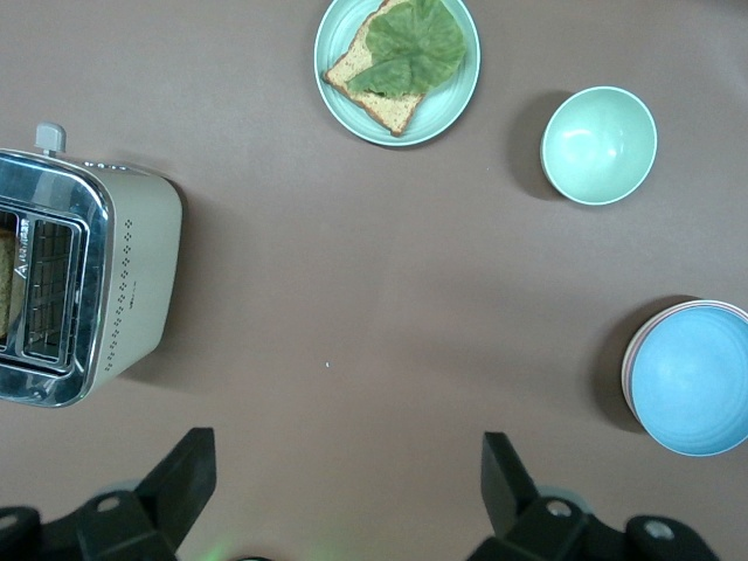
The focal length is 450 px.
Euclidean distance, fingertips → the toaster near (x=82, y=282), in centimetres? Reply in plain English.
Roughly 39.2 cm.
